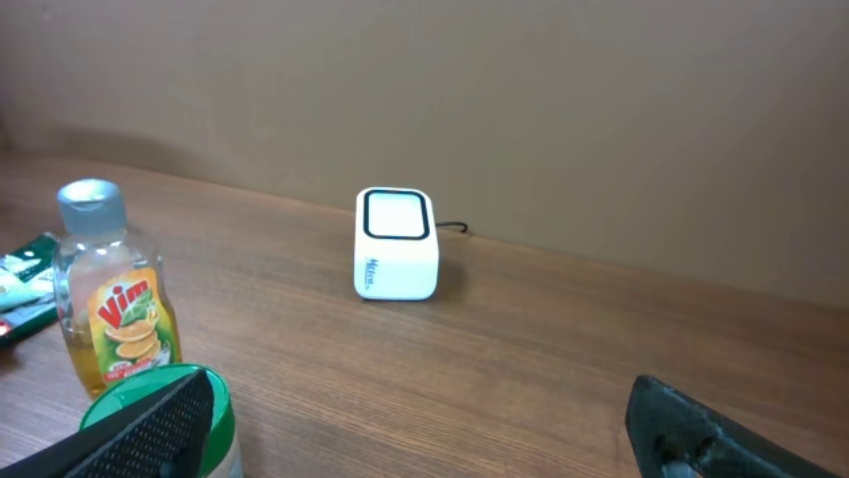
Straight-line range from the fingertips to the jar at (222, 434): 16.7 centimetres.
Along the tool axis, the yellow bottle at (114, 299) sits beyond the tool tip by 15.4 centimetres.
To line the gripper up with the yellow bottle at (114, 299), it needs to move 19.2 centimetres to the left.
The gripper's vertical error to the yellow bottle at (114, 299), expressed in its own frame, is 7.5 centimetres down.
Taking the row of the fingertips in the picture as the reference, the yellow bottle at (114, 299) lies above it.
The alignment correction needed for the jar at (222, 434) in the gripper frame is 9.9 centimetres to the left and 10.7 centimetres down.
